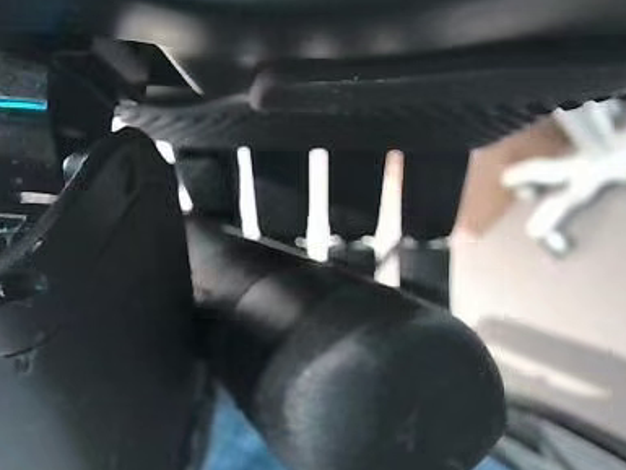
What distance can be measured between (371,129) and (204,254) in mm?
43

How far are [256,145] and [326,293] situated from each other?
26 millimetres

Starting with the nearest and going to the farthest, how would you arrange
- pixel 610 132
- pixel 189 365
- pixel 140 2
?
pixel 140 2 → pixel 189 365 → pixel 610 132

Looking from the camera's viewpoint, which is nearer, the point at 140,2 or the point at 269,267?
the point at 140,2

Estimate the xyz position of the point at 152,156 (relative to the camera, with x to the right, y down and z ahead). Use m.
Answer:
(-0.021, -0.010, 0.064)

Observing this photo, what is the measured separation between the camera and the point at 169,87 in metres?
0.07

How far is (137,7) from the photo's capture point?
0.05 meters

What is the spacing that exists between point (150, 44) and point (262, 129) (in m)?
0.02

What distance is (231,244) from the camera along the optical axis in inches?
3.89

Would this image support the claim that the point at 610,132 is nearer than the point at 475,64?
No

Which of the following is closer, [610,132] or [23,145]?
[23,145]

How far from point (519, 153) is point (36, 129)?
1464 mm

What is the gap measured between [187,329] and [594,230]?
1.26 meters

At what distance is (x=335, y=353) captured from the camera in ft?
0.21

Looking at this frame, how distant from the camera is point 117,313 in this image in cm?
5.9

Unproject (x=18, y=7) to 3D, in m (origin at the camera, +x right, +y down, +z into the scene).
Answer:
(-0.028, -0.021, 0.050)

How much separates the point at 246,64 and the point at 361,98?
1.4cm

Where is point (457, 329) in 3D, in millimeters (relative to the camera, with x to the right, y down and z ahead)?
(21, 14, 70)

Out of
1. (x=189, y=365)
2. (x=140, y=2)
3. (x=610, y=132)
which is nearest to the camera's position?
(x=140, y=2)

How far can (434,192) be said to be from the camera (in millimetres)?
105

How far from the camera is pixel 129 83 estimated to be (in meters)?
0.06

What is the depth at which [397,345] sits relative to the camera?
0.210 feet

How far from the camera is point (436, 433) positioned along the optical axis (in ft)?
0.22
